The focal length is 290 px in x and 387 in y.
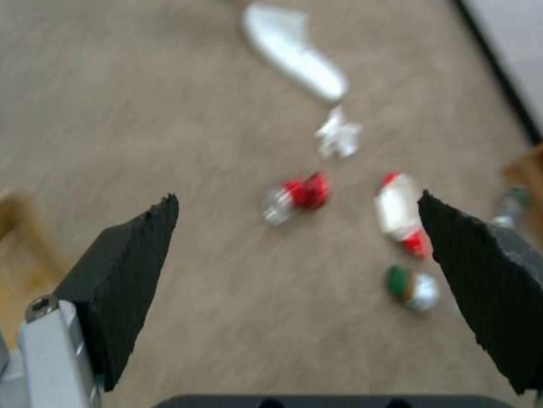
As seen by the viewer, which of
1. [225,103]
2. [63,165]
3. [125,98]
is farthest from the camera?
[225,103]

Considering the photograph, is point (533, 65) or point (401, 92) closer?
point (401, 92)

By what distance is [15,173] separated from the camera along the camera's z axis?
0.409 m

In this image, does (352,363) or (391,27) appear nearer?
(352,363)

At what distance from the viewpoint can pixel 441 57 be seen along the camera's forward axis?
100.8 centimetres

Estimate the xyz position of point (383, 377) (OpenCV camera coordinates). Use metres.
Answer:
(0.207, 0.239, 0.526)

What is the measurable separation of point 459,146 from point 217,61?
29.12 inches

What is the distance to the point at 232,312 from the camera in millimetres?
461

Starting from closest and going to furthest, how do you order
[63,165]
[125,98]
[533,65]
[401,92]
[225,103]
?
[63,165], [125,98], [225,103], [401,92], [533,65]

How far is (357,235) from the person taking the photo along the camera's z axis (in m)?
0.609

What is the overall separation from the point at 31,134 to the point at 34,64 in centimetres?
10.0

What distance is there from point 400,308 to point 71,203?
605 millimetres

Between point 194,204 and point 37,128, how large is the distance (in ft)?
0.802

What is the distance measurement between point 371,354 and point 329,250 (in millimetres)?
162

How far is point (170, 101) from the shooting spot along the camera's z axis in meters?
0.540

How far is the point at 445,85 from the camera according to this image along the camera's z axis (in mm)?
959

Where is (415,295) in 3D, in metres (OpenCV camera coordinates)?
(0.284, 0.136, 0.565)

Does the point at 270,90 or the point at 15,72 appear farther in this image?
the point at 270,90

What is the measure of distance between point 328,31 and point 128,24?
501 mm

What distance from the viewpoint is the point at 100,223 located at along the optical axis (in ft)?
1.405

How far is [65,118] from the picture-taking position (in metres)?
0.459

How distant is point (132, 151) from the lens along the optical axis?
0.483m

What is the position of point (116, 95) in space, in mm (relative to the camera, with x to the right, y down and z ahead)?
(-268, -141, 504)
